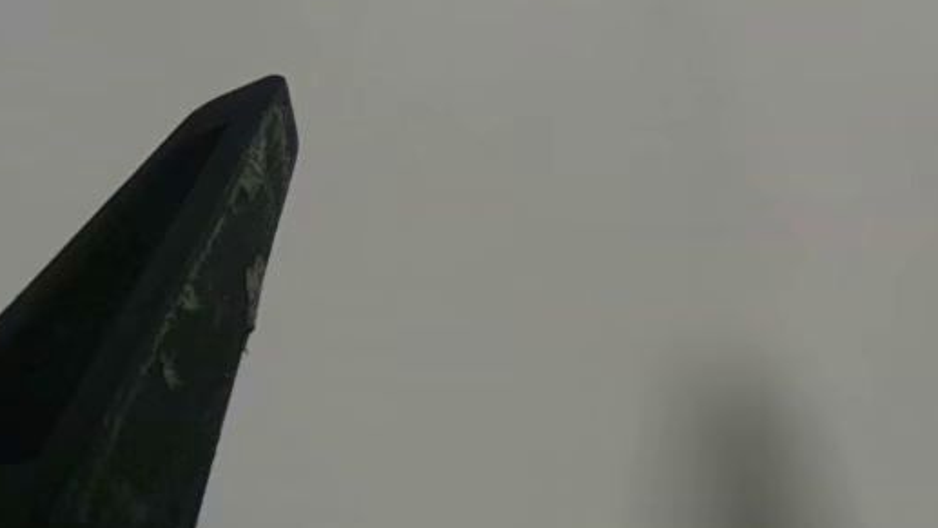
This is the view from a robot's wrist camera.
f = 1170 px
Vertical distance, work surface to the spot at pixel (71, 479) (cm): 11.5
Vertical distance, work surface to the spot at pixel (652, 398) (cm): 0.0
